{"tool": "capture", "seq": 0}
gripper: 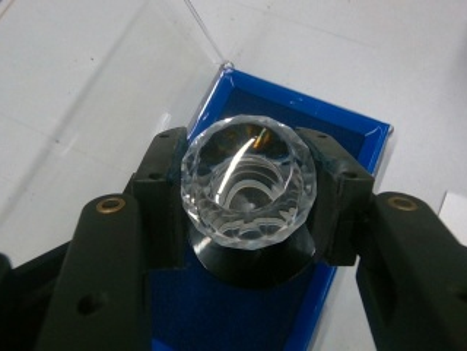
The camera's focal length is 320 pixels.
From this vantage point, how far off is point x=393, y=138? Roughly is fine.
That's 16 cm.
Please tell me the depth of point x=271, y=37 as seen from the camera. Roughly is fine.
18 cm, roughly.
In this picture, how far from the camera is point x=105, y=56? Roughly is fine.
Estimated at 18 cm.
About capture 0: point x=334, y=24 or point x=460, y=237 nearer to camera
Point x=460, y=237, I think.
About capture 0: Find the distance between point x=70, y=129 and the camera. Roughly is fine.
The camera is 17 cm from point x=70, y=129.
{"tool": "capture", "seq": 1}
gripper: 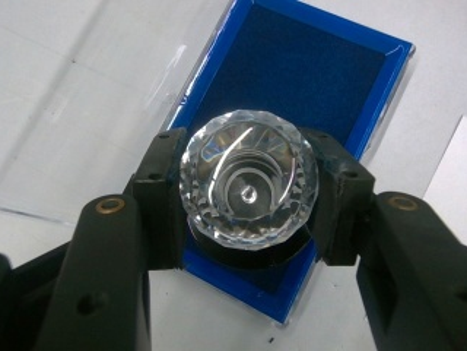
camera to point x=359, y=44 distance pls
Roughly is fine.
The camera is 14 cm from point x=359, y=44.
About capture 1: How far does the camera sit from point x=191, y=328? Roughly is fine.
Roughly 15 cm.
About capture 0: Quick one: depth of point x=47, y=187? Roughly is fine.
Somewhere near 16 cm.
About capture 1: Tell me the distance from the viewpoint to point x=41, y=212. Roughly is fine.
It's about 16 cm away.
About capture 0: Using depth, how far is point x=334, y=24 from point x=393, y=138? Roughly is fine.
The distance is about 7 cm.
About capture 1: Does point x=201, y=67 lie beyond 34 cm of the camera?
No.
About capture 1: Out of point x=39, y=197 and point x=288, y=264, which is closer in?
The nearer one is point x=288, y=264.
